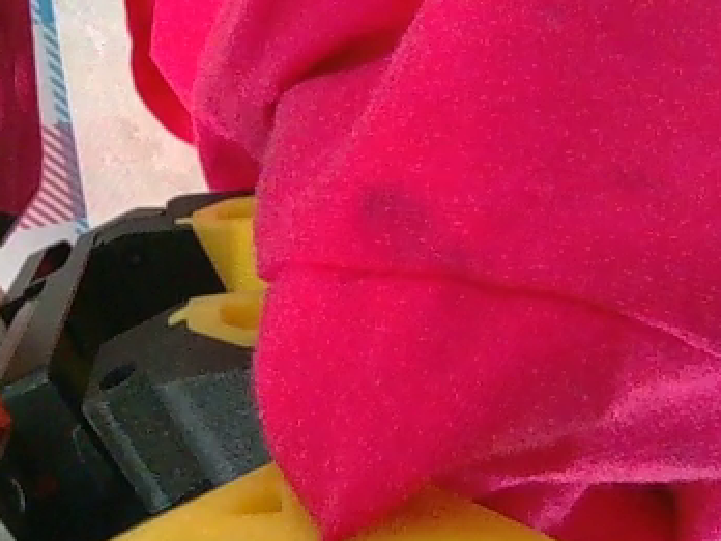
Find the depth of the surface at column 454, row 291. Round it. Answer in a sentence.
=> The distance from the camera to the surface at column 454, row 291 is 3 in.
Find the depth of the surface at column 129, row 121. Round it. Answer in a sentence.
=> The distance from the camera to the surface at column 129, row 121 is 21 in.
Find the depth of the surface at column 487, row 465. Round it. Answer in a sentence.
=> The distance from the camera to the surface at column 487, row 465 is 4 in.
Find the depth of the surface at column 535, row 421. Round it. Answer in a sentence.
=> The distance from the camera to the surface at column 535, row 421 is 3 in.
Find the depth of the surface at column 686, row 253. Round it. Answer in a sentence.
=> The distance from the camera to the surface at column 686, row 253 is 3 in.
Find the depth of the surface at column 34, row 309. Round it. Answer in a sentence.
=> The distance from the camera to the surface at column 34, row 309 is 6 in.
